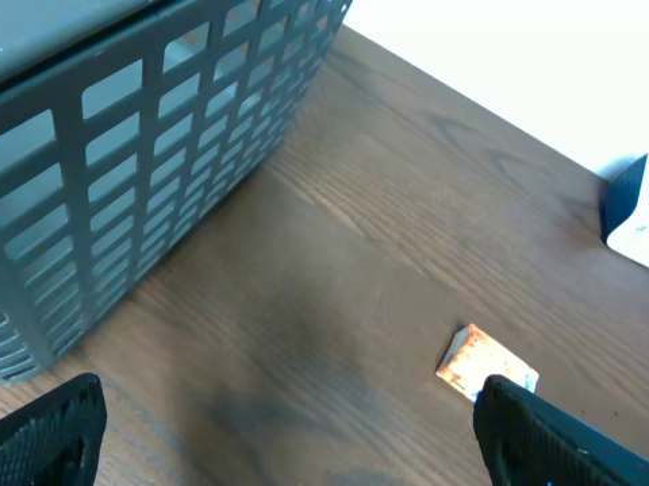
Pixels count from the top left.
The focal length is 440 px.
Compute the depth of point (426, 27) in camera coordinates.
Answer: 23.5 inches
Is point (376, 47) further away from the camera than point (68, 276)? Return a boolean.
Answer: True
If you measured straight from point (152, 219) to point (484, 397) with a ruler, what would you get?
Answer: 8.3 inches
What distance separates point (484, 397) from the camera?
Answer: 3.8 inches
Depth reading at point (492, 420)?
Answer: 3.6 inches
